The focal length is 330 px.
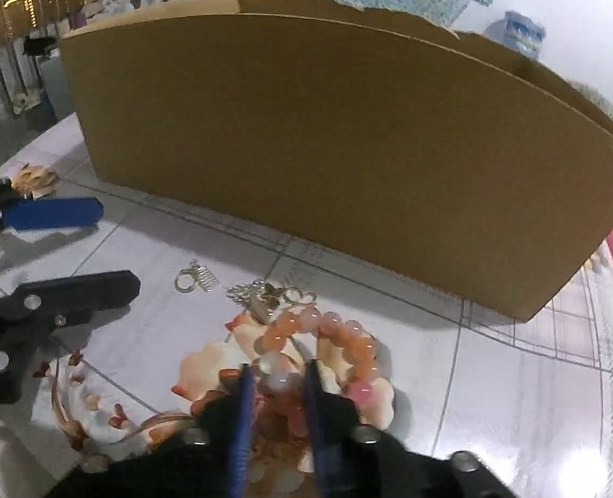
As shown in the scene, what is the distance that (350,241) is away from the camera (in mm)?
168

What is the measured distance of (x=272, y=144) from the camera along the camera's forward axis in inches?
5.55

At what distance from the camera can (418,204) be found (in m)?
0.135

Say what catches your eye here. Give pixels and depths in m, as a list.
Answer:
- charm (194,280): 0.155 m

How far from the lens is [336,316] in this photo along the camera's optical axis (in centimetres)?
14.8

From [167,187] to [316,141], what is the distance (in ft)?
0.345

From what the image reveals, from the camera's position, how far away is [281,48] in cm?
10.6

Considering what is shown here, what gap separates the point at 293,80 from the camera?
115 mm

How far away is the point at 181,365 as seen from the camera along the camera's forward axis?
12.4 cm

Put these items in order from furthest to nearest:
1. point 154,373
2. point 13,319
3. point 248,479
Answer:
point 154,373 > point 248,479 > point 13,319

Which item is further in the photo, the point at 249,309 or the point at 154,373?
the point at 249,309

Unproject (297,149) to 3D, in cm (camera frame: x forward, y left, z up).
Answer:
(13.8, 0.3, 4.3)

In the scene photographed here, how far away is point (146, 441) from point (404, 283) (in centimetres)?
14.2

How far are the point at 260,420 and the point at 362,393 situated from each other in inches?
1.69

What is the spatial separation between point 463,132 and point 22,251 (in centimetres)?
24.9

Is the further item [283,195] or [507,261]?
[283,195]

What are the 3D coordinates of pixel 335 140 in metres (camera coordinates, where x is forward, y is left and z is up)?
(0.129, -0.012, 0.044)

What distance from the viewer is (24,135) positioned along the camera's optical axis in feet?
4.093
